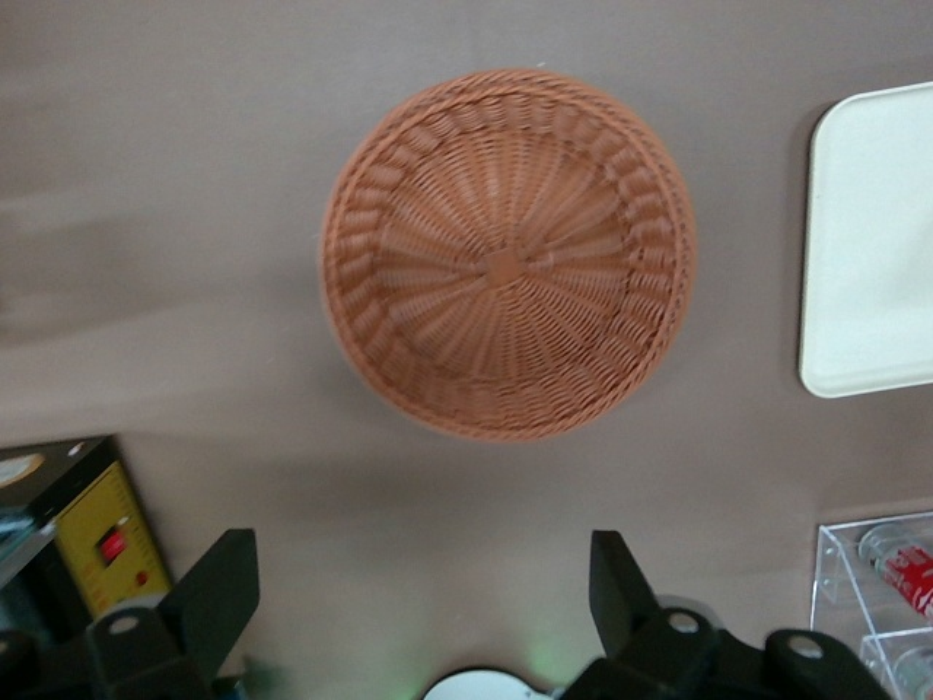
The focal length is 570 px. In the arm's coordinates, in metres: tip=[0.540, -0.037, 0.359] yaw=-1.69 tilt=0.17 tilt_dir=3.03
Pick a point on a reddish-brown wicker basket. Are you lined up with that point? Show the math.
Reddish-brown wicker basket: at (508, 255)
Going straight down, the gripper lands at: (452, 288)
Gap right in the image ≈ 0.047 m
Gap up in the image ≈ 0.028 m
Image right, in the arm's axes = (cos(yaw), sin(yaw)) = (cos(-1.69), sin(-1.69)) = (-0.119, -0.993)
Image up, in the arm's axes = (-sin(yaw), cos(yaw)) = (0.993, -0.119)
Move = gap right · image right + gap up · image up = 0.047 · (-0.119, -0.993) + 0.028 · (0.993, -0.119) = (0.022, -0.050) m
Goal = tip + move = (0.540, -0.037) + (0.022, -0.050) = (0.562, -0.087) m
Length of the move = √(0.022² + (-0.050)²) = 0.055 m
Lined up (within 0.02 m)? 0.055 ≥ 0.02, so no
